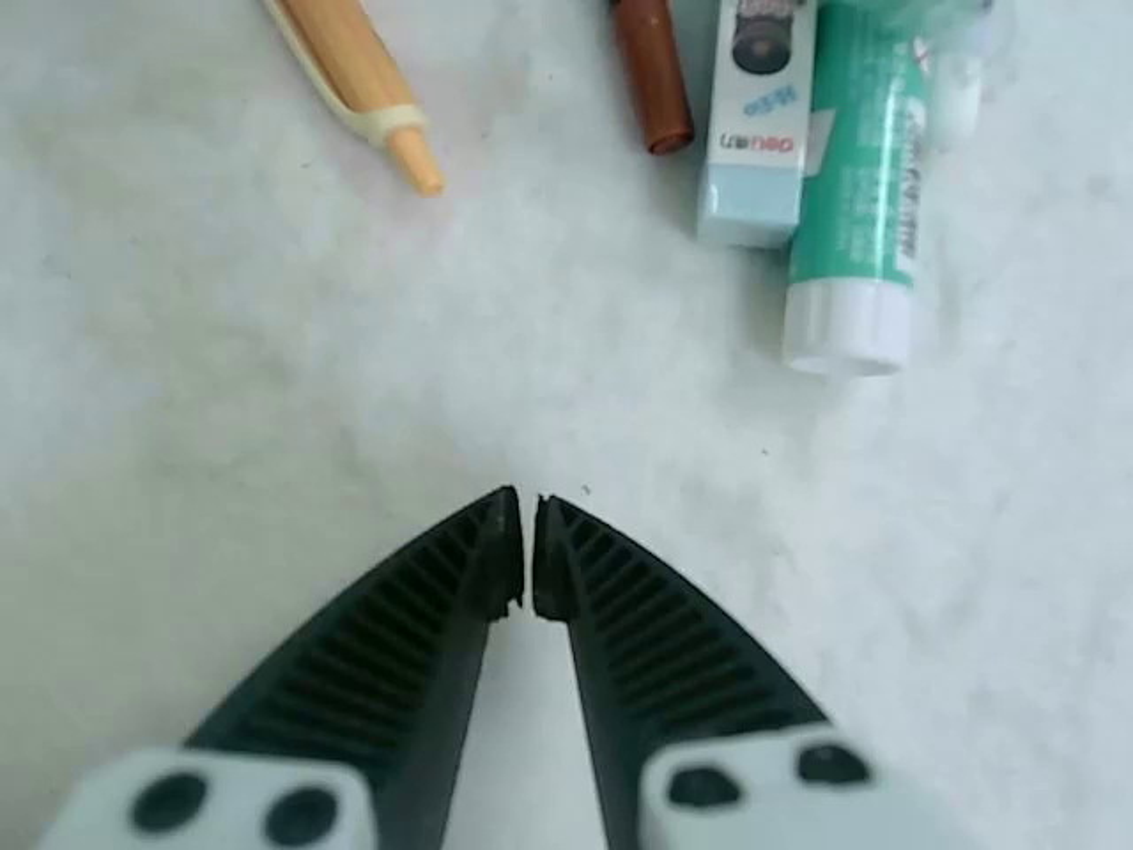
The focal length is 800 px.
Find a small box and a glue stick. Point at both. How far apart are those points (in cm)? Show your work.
Small box: at (760, 124), depth ≈ 12.1 cm
Glue stick: at (866, 177), depth ≈ 11.7 cm
Difference in the image plane ≈ 1.7 cm
Depth difference = 12.1 − 11.7 = 0.4 cm
Distance = √(difference in the image plane² + depth difference²) = √(1.7² + 0.4²) = 1.7 cm
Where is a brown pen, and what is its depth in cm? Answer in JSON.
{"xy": [654, 80], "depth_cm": 13.1}
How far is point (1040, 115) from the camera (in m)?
0.138
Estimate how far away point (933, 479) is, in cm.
13.1
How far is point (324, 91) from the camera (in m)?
0.132
